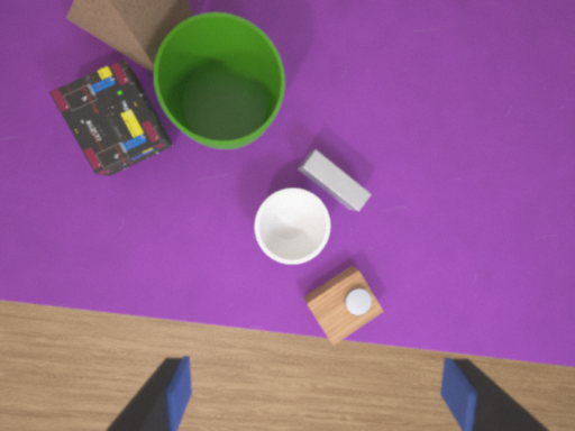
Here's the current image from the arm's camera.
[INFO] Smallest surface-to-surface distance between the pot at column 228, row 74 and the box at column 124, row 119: 0.7 inches
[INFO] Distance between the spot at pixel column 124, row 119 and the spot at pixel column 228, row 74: 4.7 inches
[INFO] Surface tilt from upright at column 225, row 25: 1°
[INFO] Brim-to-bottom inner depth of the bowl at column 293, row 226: 1.4 inches
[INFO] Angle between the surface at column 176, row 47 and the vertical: 2°
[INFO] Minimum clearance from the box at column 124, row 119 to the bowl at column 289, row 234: 4.5 inches
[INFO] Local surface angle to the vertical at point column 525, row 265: 90°
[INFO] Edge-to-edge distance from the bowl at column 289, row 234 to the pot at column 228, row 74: 2.2 inches
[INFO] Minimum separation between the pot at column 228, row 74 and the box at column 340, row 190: 2.1 inches
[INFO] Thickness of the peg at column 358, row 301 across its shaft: 1.2 inches
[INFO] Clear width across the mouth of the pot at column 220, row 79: 4.1 inches
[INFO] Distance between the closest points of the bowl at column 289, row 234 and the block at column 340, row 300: 1.9 inches
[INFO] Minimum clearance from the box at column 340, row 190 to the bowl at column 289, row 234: 0.7 inches
